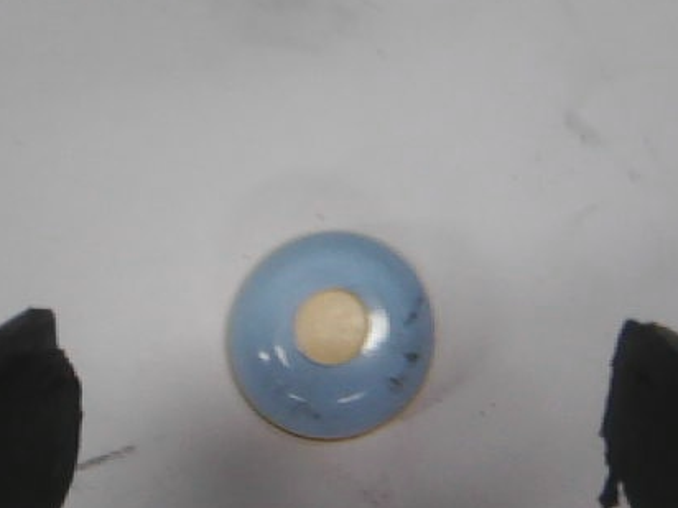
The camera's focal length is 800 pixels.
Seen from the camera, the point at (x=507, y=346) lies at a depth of 252 millimeters.
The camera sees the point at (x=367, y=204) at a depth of 259 millimeters.
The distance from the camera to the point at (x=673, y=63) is 270 millimeters.
